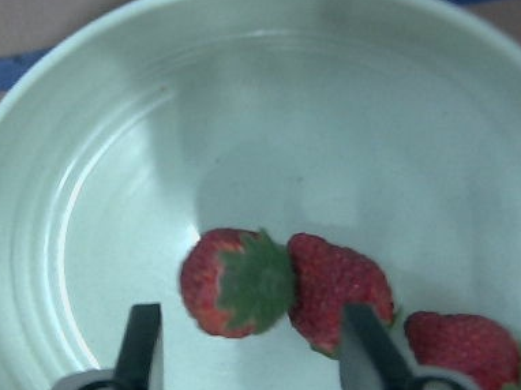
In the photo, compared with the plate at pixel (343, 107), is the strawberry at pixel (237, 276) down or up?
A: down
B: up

A

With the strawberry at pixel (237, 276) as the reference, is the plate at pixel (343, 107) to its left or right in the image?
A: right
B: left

A

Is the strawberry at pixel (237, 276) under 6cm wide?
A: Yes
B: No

A

